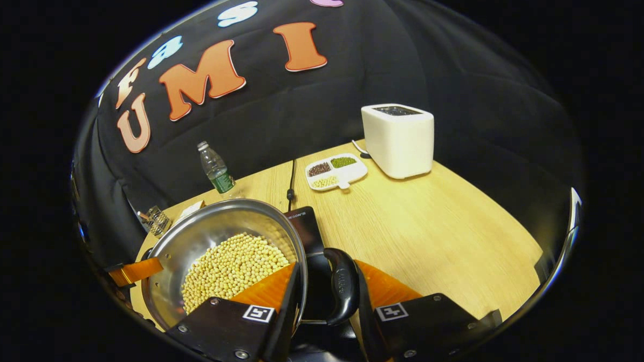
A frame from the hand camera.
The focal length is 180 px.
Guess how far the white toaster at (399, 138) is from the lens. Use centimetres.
I'd estimate 30.4 centimetres.

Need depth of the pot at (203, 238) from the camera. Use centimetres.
Around 22.5 centimetres.

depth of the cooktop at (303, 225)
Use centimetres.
26.5 centimetres, roughly.

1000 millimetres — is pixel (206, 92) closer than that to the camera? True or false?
true

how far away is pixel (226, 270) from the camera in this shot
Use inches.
I'd estimate 7.3 inches.

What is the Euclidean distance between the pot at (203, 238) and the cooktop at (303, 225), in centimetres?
approx 18.0 centimetres

